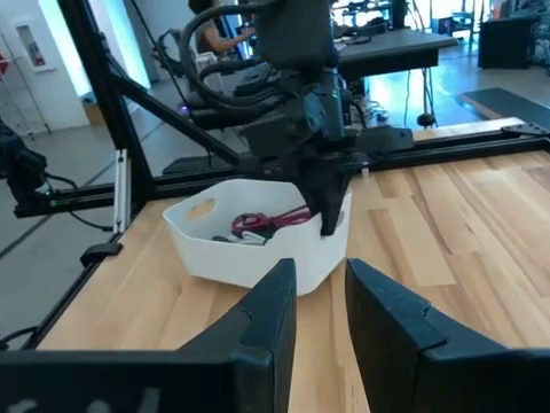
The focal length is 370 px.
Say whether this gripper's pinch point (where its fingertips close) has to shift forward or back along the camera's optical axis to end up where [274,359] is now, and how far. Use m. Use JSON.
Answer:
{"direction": "back", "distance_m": 0.050}

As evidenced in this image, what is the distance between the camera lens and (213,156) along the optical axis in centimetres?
82.2

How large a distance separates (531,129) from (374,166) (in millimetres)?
295

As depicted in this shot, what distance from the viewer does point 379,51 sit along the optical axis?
0.939 metres

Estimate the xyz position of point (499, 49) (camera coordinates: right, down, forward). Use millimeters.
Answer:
(2645, -1846, 4224)

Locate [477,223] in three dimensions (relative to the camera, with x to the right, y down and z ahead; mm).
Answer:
(264, 22, 468)

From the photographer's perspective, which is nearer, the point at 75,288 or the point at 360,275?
the point at 360,275

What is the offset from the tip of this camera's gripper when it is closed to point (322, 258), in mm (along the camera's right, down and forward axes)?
(35, 35, 272)

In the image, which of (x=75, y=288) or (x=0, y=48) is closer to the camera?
(x=75, y=288)

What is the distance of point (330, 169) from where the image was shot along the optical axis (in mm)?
346

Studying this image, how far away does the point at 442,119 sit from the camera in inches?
123.09

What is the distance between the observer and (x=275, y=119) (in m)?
0.306

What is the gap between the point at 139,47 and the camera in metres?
4.813

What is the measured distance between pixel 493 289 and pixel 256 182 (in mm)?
299

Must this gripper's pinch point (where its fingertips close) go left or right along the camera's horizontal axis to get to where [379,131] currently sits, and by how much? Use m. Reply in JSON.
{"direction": "right", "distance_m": 0.072}

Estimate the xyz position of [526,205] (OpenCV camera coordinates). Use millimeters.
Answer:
(341, -1, 483)

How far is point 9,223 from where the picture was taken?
2821 mm

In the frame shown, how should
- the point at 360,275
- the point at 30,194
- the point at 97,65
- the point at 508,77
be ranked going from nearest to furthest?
the point at 360,275 < the point at 97,65 < the point at 30,194 < the point at 508,77

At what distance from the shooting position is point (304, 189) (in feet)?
1.179

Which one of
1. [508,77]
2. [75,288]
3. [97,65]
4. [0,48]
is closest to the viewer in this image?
[75,288]

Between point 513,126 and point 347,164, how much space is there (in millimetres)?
503

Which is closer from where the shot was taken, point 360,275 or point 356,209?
point 360,275

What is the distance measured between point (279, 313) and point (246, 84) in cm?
109.7

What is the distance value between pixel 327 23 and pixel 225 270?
0.846 feet

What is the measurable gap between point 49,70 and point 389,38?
15.876ft

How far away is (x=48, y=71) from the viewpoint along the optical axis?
4.626 metres

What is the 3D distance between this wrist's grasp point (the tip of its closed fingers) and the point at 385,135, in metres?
0.223
